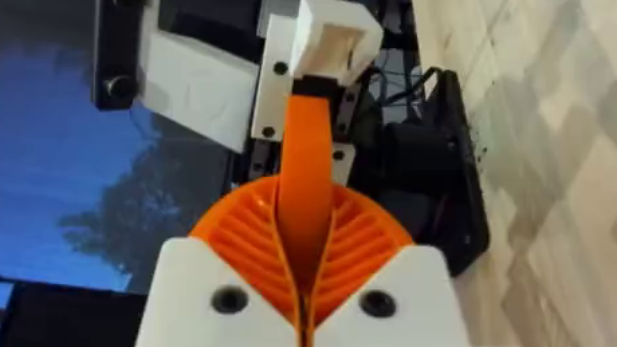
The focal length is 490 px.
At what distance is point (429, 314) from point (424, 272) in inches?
0.82

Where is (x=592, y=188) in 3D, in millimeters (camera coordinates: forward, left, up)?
(284, -160, -8)

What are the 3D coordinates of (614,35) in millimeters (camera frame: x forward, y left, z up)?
(286, -175, 79)

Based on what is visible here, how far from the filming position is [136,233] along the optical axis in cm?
264.5

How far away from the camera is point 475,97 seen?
448mm

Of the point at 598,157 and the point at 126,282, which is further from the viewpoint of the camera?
the point at 126,282

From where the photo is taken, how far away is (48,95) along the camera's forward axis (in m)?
2.892

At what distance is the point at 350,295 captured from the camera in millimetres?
150

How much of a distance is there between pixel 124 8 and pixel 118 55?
32 millimetres

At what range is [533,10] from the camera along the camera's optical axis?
1.231 ft

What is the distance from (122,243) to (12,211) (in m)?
0.582

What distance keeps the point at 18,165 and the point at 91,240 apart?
607 millimetres

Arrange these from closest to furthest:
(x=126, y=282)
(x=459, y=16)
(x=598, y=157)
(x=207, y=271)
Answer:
(x=207, y=271) < (x=598, y=157) < (x=459, y=16) < (x=126, y=282)

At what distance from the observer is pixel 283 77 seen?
274 millimetres

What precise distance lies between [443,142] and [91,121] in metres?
2.843

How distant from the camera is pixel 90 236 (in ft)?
8.393

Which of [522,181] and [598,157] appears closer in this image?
[598,157]

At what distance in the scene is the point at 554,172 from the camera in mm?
321

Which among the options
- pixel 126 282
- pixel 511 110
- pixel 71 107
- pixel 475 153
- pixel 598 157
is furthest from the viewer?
pixel 71 107

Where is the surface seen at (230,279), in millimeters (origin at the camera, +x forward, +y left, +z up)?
(144, 23, -31)

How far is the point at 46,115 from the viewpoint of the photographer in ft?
9.257

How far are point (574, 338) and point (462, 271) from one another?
0.139m

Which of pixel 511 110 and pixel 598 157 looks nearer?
pixel 598 157
